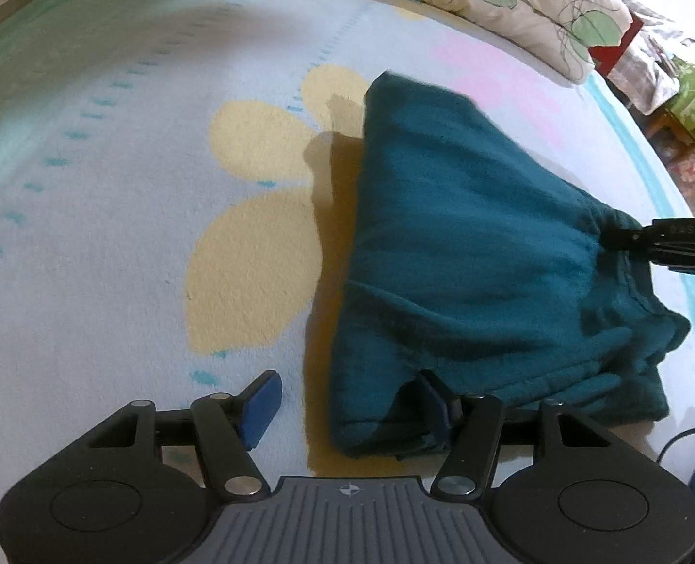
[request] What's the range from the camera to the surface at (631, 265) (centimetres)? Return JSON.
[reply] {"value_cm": 20.1}
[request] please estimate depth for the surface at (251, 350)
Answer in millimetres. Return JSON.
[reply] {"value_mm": 154}
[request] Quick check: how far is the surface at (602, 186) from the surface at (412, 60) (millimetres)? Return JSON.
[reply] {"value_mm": 262}
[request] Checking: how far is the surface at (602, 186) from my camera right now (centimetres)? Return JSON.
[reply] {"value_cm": 33.7}
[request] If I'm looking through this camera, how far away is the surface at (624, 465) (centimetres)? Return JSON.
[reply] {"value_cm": 5.2}
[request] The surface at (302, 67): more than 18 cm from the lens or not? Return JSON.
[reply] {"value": true}
